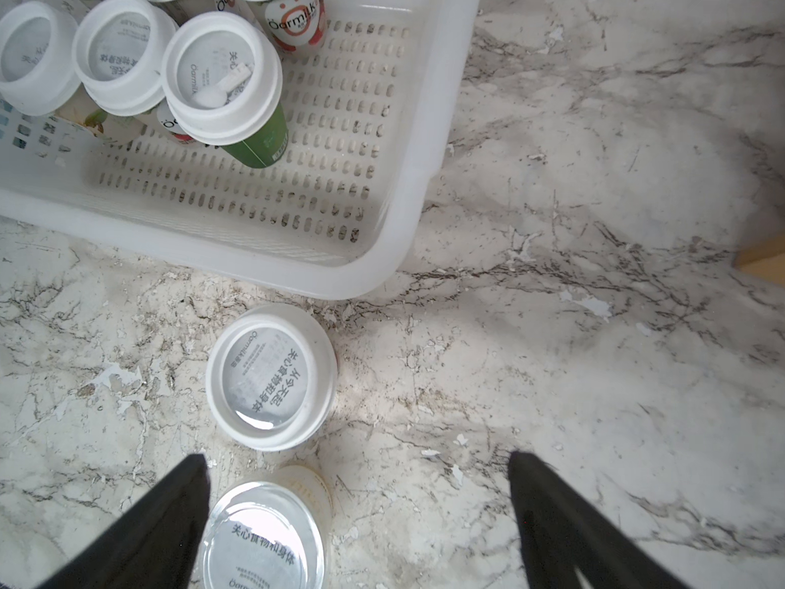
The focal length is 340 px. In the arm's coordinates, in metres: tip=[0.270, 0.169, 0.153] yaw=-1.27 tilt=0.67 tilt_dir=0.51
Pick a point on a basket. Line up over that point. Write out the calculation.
Basket: pixel (305, 226)
Where the gripper would land: (387, 403)
Gap right in the image ≈ -0.062 m
Gap up in the image ≈ 0.124 m
Image right, in the arm's axes = (cos(yaw), sin(yaw)) = (cos(-1.27), sin(-1.27)) = (0.296, -0.955)
Image up, in the arm's axes = (-sin(yaw), cos(yaw)) = (0.955, 0.296)
Move = gap right × image right + gap up × image up = -0.062 × (0.296, -0.955) + 0.124 × (0.955, 0.296) = (0.100, 0.096) m
Goal = tip + move = (0.270, 0.169) + (0.100, 0.096) = (0.370, 0.265) m
Distance to move = √(0.100² + 0.096²) = 0.139 m
Lined up already (within 0.02 m)? 0.139 ≥ 0.02, so no
